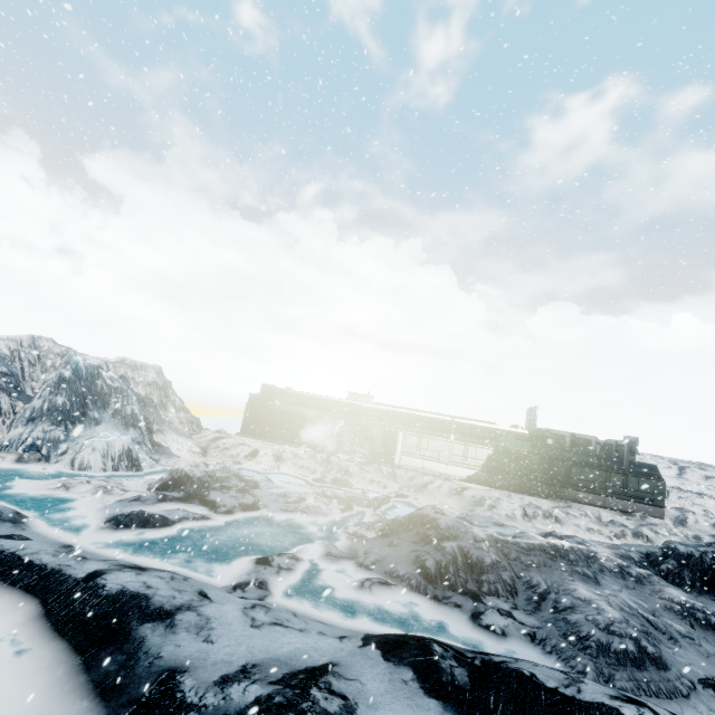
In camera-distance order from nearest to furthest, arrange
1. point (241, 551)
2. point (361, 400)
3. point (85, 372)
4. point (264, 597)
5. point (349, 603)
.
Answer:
1. point (264, 597)
2. point (349, 603)
3. point (241, 551)
4. point (85, 372)
5. point (361, 400)

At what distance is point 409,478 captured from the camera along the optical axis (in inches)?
1027

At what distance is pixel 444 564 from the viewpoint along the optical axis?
1109 centimetres

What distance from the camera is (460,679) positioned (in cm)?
626

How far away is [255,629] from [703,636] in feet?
41.7

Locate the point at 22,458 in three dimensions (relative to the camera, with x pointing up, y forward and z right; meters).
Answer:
(-4.55, 16.09, -15.06)

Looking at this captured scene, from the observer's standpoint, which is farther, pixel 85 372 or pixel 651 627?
pixel 85 372

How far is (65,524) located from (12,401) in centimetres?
1286

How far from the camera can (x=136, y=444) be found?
20.9m

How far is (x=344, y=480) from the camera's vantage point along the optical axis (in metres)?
22.8

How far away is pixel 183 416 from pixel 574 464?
2971 centimetres

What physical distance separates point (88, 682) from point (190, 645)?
1.46 m

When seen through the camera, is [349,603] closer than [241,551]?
Yes

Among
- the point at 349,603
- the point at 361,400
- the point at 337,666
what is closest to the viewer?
the point at 337,666

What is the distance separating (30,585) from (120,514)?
4.45 m

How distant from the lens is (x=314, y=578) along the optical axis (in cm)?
1070

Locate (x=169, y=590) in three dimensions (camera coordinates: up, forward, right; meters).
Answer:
(-5.09, 7.82, -4.12)

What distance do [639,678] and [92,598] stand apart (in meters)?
11.8

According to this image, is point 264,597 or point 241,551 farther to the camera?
point 241,551

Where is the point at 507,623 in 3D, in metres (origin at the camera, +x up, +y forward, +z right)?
(-6.91, 9.27, 3.89)

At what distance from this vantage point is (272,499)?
1683 cm

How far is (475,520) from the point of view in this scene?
63.7 feet

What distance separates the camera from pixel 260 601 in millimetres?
8516
